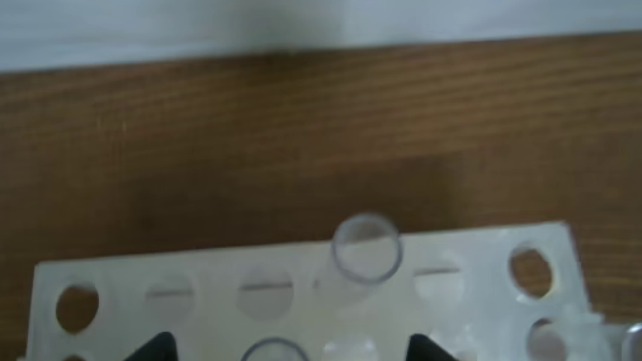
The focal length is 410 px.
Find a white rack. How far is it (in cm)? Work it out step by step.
Pixel: (218, 276)
Edges: (27, 354), (589, 310)
Size in pixels = √((589 − 27)² + (354 − 310)²) = 564 px
Real size ≈ 18.3 cm
Depth = focal length × real size ÷ size in pixels = 410 × 18.3 ÷ 564 = 13.3 cm
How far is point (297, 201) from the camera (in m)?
0.238
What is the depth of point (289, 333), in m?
0.134
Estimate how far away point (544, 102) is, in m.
0.254
